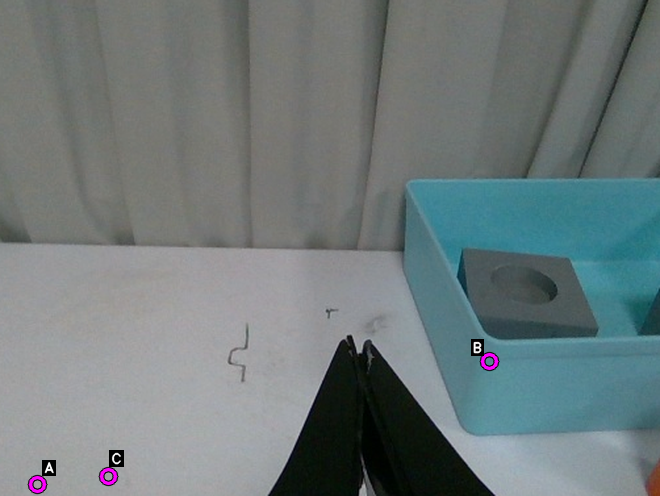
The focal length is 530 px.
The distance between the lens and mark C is 35.7 cm.
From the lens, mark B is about 35.2 cm away.
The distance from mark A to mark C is 4.8 cm.
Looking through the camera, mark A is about 34.9 cm away.
